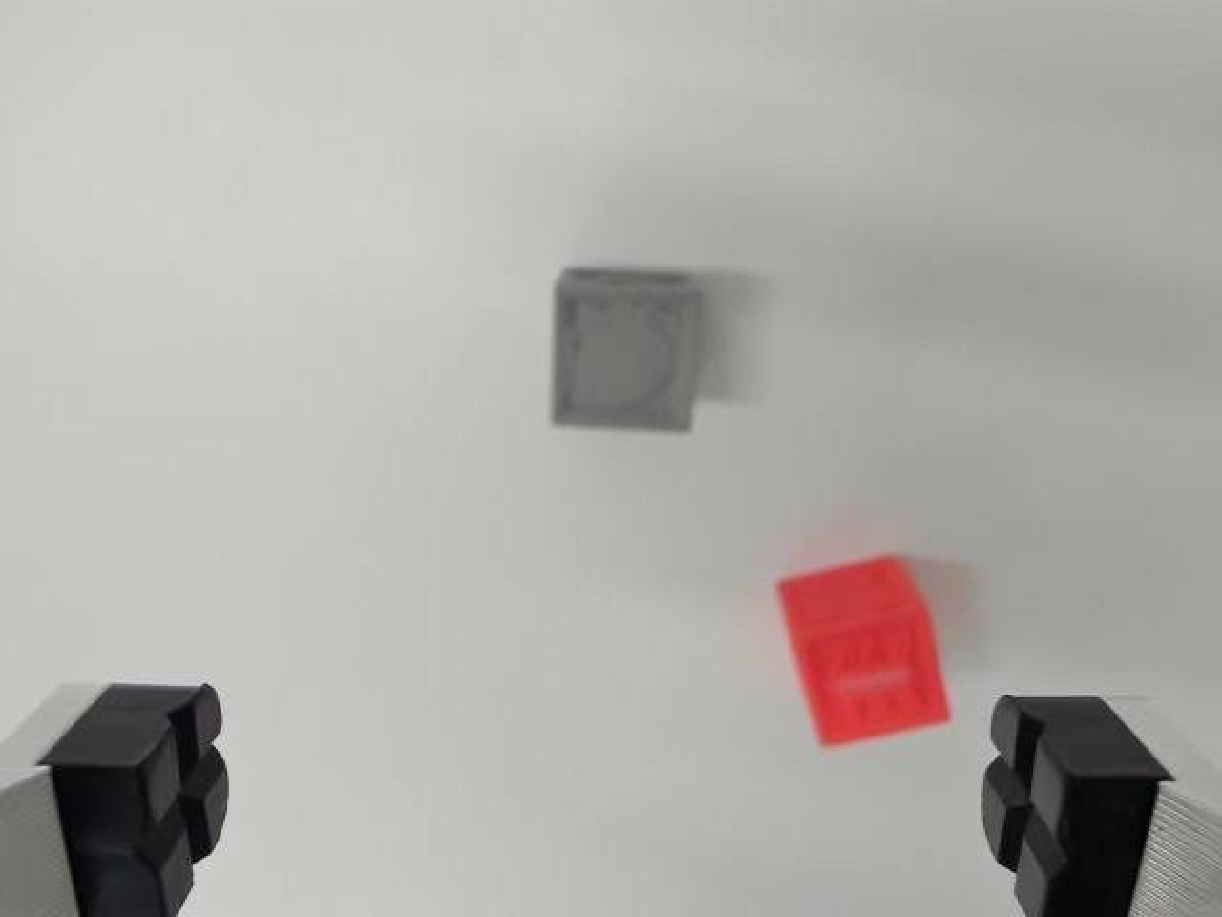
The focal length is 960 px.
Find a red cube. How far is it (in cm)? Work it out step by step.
Location: (860, 616)
Edges: (844, 566), (884, 733)
Apparent size = √((884 − 844)² + (733 − 566)²) = 172 px
Real size ≈ 7.2 cm
Depth = focal length × real size / apparent size = 960 × 7.2 / 172 = 40.2 cm
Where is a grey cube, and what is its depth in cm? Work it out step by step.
Location: (625, 323)
Edges: (555, 345), (696, 353)
Apparent size = √((696 − 555)² + (353 − 345)²) = 141 px
Real size ≈ 5.2 cm
Depth = focal length × real size / apparent size = 960 × 5.2 / 141 = 35.4 cm
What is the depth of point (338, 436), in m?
0.421
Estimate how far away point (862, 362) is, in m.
0.408
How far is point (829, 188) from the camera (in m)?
0.390
